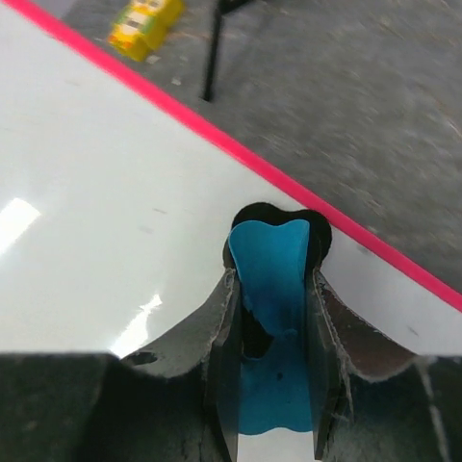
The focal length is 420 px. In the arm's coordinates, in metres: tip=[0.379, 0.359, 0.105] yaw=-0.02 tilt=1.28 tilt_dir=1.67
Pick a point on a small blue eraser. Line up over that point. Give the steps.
Small blue eraser: pixel (271, 265)
Where the gripper would land: (276, 279)
Gap right in the image ≈ 0.005 m
Gap up in the image ≈ 0.000 m
Image right, in the arm's axes = (cos(yaw), sin(yaw)) = (cos(-0.02), sin(-0.02)) = (1.000, -0.020)
Image up, in the arm's axes = (-sin(yaw), cos(yaw)) = (0.020, 1.000)
Move = gap right · image right + gap up · image up = 0.005 · (1.000, -0.020) + 0.000 · (0.020, 1.000) = (0.005, 0.000) m
New position = tip + move = (0.379, 0.359) + (0.005, 0.000) = (0.384, 0.359) m
Length of the move = √(0.005² + 0.000²) = 0.005 m
Lined up already (within 0.02 m)? 0.005 < 0.02, so yes
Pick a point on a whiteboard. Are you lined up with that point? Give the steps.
Whiteboard: pixel (48, 192)
Where the gripper would land: (276, 279)
Gap right in the image ≈ -0.064 m
Gap up in the image ≈ 0.025 m
Image right, in the arm's axes = (cos(yaw), sin(yaw)) = (cos(-0.02), sin(-0.02)) = (1.000, -0.020)
Image up, in the arm's axes = (-sin(yaw), cos(yaw)) = (0.020, 1.000)
Move = gap right · image right + gap up · image up = -0.064 · (1.000, -0.020) + 0.025 · (0.020, 1.000) = (-0.064, 0.026) m
New position = tip + move = (0.379, 0.359) + (-0.064, 0.026) = (0.315, 0.385) m
Length of the move = √((-0.064)² + 0.026²) = 0.069 m
Lined up (within 0.02 m)? 0.069 ≥ 0.02, so no
